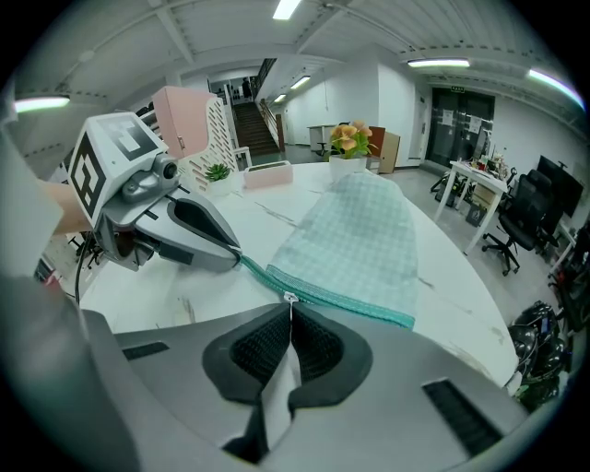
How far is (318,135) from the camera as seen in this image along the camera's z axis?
3427 millimetres

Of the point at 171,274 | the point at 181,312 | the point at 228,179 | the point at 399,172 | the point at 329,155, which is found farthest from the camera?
the point at 399,172

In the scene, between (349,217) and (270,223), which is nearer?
(349,217)

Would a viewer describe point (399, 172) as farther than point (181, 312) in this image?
Yes

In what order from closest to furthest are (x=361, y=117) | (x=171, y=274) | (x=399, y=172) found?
(x=171, y=274) < (x=361, y=117) < (x=399, y=172)

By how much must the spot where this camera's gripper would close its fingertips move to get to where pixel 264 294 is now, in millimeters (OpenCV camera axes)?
(-21, 7, 23)

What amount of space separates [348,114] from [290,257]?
3.98m

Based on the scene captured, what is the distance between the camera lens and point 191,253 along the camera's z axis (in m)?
0.11

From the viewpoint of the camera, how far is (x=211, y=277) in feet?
0.49

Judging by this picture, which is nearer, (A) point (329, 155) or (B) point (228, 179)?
(A) point (329, 155)

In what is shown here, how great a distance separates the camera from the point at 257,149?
4.22 metres

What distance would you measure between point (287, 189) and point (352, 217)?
0.22 metres

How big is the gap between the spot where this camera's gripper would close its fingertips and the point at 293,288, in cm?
1.9

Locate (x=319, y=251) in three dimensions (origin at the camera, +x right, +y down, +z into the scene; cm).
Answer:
(2.8, 1.9, 14.4)

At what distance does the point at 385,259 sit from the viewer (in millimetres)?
119

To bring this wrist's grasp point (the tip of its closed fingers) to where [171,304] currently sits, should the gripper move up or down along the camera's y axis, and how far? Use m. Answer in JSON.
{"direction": "down", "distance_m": 0.031}

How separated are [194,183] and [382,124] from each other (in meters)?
3.52

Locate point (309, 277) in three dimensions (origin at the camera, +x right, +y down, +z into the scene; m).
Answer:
(0.015, 0.040, 0.120)

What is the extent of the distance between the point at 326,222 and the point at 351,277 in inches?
2.92

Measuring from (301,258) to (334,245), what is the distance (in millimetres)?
38

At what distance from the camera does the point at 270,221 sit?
0.23 metres

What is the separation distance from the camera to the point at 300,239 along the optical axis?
16.2cm

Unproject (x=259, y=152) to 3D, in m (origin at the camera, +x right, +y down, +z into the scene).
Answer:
(-1.125, -2.757, 4.273)

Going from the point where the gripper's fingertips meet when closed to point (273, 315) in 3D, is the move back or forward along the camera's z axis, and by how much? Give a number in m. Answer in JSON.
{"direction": "back", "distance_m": 0.021}

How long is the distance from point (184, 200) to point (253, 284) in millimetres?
122

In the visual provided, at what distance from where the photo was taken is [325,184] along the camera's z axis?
34.2cm

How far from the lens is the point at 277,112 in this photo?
4.01 metres
